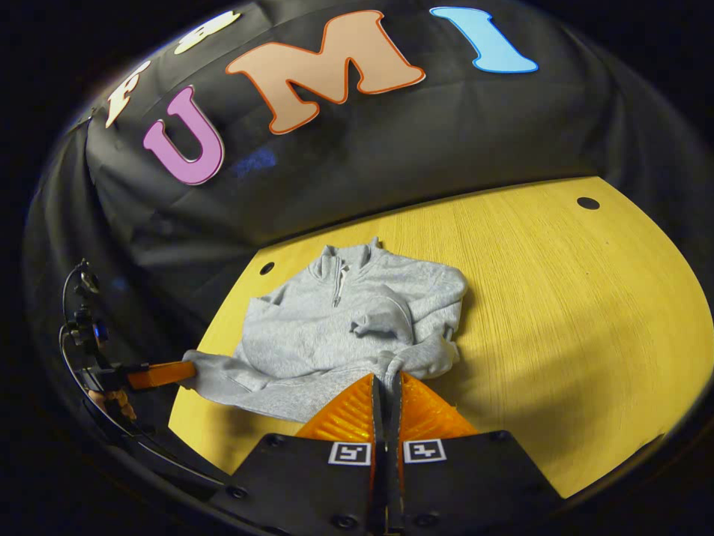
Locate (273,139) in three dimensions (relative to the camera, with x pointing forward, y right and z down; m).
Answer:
(0.449, -0.198, -0.326)

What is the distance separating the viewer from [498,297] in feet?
0.99

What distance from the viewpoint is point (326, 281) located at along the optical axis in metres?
0.51

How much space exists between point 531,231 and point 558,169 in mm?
235

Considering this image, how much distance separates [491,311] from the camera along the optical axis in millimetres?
291

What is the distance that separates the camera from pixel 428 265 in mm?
384

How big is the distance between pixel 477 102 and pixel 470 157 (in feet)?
0.48

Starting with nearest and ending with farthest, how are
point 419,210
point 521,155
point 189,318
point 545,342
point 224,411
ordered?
1. point 545,342
2. point 224,411
3. point 521,155
4. point 419,210
5. point 189,318

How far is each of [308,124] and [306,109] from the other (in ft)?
0.14

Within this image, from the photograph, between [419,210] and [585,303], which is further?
[419,210]

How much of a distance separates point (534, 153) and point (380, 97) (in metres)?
0.36

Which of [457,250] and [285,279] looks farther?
[285,279]

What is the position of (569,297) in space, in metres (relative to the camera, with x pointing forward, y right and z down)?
(0.237, 0.297, 0.046)

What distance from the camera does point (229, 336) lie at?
1.722 ft

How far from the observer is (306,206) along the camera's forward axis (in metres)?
0.59

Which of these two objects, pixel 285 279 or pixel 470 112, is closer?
pixel 470 112

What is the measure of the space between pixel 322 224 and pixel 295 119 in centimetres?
33.3

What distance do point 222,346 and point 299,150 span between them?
555mm

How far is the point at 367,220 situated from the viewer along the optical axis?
64.5 centimetres

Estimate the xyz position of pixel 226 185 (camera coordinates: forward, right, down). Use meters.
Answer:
(0.539, -0.352, -0.247)

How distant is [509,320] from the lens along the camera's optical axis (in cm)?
26.5

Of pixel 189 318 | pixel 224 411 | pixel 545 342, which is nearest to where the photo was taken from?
pixel 545 342

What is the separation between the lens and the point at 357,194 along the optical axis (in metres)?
0.55
